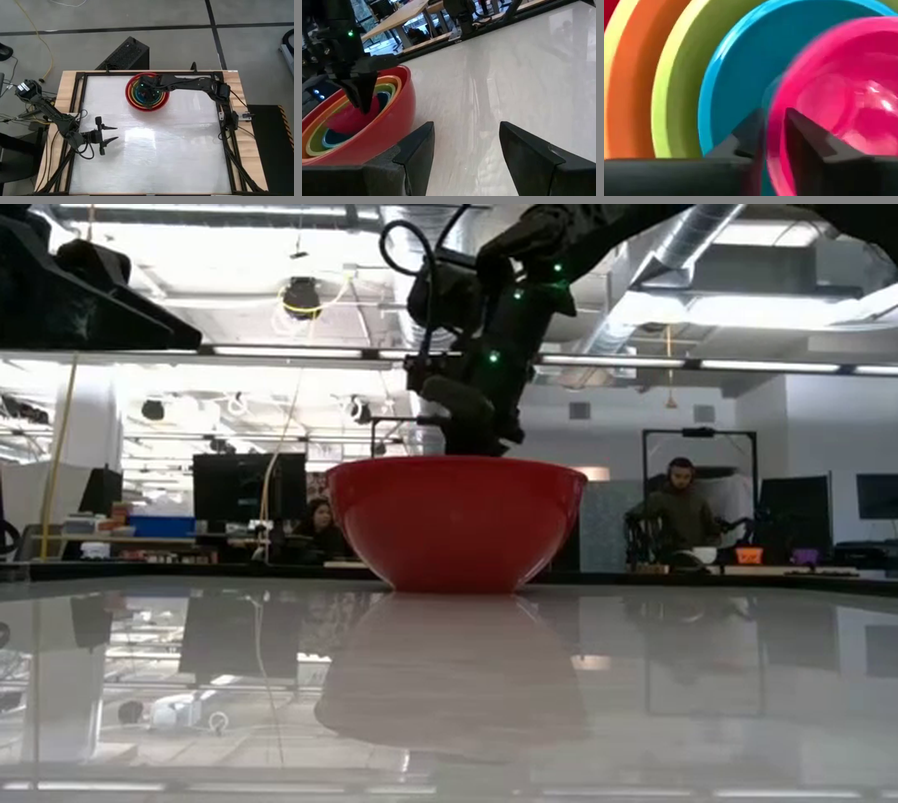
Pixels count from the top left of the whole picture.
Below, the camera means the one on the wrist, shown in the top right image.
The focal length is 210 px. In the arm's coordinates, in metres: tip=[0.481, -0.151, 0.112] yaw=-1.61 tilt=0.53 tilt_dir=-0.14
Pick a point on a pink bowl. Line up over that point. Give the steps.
Pink bowl: at (866, 92)
Going straight down, the gripper lands at: (771, 115)
Offset right in the image ≈ 0.060 m
Offset up in the image ≈ 0.013 m
Image right, in the arm's axes = (cos(yaw), sin(yaw)) = (cos(-1.61), sin(-1.61)) = (-0.039, -0.999)
Image up, in the arm's axes = (-sin(yaw), cos(yaw)) = (0.999, -0.039)
Move = offset right × image right + offset up × image up = 0.060 × (-0.039, -0.999) + 0.013 × (0.999, -0.039) = (0.011, -0.060) m
New position = tip + move = (0.481, -0.151) + (0.011, -0.060) = (0.492, -0.211) m
Distance to move = √(0.011² + (-0.060)²) = 0.061 m
Lined up already (within 0.02 m)? 0.061 ≥ 0.02, so no
